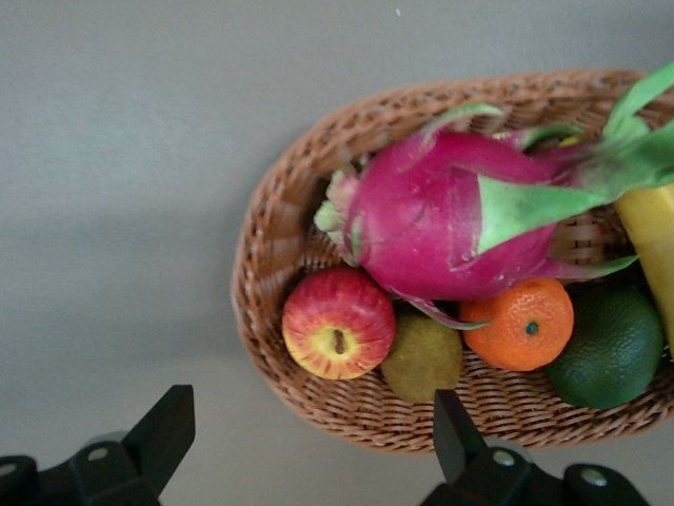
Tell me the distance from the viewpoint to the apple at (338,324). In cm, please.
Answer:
About 24.3 centimetres from the camera.
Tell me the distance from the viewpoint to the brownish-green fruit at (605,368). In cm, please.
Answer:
About 25.6 centimetres from the camera.
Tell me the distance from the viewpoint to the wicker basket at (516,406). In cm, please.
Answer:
About 30.1 centimetres from the camera.
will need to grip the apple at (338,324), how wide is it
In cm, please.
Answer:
Close to 6.9 centimetres.
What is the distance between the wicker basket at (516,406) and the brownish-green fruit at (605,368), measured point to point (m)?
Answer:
They're about 0.071 metres apart.
